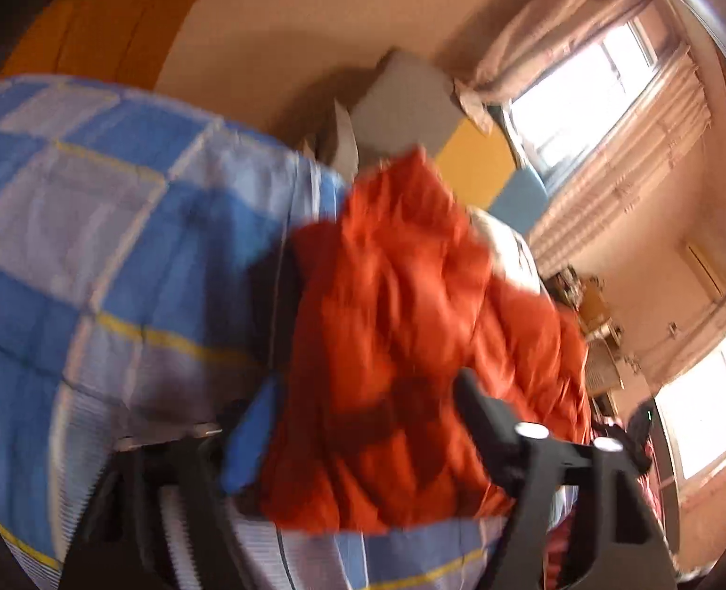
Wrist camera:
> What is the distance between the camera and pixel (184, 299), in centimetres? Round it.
16 centimetres from the camera.
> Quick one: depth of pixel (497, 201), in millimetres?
Depth: 1186 millimetres.
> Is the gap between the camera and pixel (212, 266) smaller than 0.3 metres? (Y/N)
Y
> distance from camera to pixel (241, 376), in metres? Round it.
It's about 0.15 metres away.
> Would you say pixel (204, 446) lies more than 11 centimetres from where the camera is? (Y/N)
N
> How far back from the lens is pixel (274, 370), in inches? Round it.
Looks like 7 inches.
